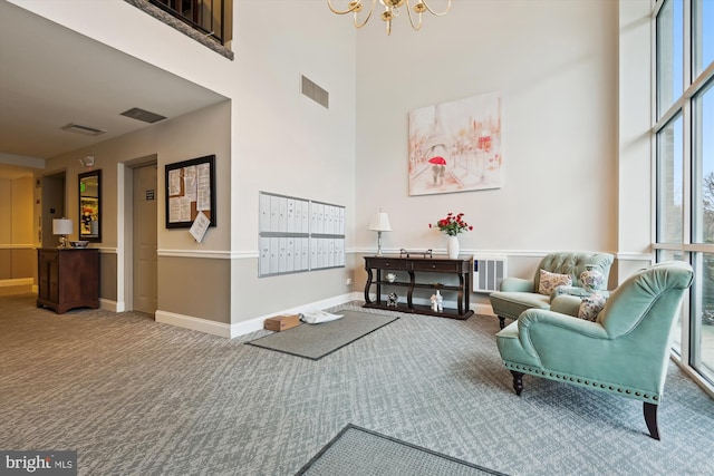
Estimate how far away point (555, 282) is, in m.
3.56
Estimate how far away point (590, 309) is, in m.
2.03
